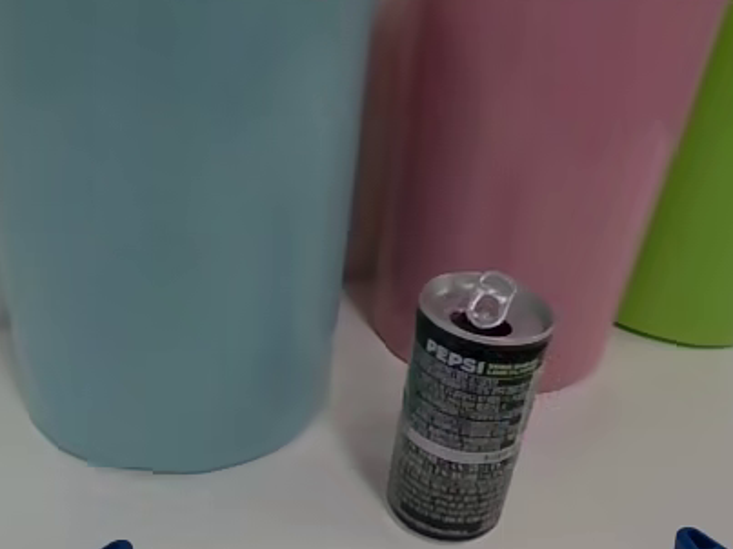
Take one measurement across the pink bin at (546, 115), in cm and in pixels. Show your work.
Actual size ~ 14.5 cm
Edge pixels: (390, 130), (661, 184)
Size in the image = sqrt((661 - 390)**2 + (184 - 130)**2) = 276 px
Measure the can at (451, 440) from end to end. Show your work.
Actual size ~ 11.3 cm
Edge pixels: (427, 534), (497, 272)
Size in the image = sqrt((497 - 427)**2 + (534 - 272)**2) = 271 px
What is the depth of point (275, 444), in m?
0.333
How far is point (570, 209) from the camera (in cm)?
34.5
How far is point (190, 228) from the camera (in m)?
0.252
